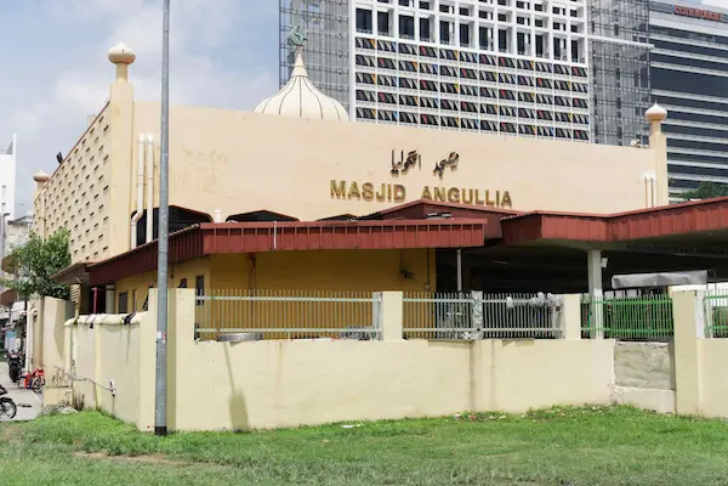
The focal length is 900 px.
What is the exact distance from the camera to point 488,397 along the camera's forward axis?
17297 millimetres

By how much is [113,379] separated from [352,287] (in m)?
5.94

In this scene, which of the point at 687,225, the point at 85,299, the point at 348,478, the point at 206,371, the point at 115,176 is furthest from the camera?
the point at 85,299

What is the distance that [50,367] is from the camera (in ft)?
93.5

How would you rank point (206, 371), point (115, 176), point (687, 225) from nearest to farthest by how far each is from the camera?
point (206, 371), point (687, 225), point (115, 176)

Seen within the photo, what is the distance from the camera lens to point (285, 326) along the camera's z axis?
16.9 metres

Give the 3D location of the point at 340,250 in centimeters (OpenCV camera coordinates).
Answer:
(-55, 18, 2092)

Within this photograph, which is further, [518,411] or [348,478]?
[518,411]

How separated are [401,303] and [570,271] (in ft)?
46.3

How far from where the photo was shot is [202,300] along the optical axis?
16047 millimetres

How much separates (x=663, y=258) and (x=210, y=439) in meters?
14.9

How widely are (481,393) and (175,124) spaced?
12.3m

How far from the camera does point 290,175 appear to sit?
26375mm

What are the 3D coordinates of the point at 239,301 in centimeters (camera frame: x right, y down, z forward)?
(-230, 109, 1656)

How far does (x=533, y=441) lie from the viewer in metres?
13.7

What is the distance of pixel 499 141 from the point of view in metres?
29.5

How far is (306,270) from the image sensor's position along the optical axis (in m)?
20.5

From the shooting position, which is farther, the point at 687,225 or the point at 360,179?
the point at 360,179

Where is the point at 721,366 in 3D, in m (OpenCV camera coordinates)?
(6.15, 2.12, 15.41)

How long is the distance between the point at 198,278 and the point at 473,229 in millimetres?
6271

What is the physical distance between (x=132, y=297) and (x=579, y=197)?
1520cm

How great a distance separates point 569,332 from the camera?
18.0 m

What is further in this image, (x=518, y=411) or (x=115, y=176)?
(x=115, y=176)
